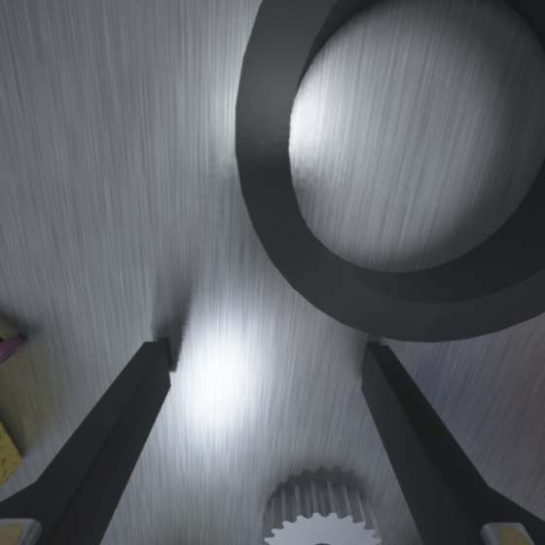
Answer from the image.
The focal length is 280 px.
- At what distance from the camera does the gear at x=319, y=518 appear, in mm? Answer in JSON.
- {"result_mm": 119}
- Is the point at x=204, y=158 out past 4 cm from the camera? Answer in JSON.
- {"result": true}
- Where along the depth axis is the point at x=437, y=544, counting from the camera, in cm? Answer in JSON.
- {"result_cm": 6}
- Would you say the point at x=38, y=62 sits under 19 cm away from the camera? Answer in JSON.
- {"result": true}
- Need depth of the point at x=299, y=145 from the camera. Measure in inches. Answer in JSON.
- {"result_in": 3}
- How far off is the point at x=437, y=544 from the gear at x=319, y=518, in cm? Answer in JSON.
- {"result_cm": 8}
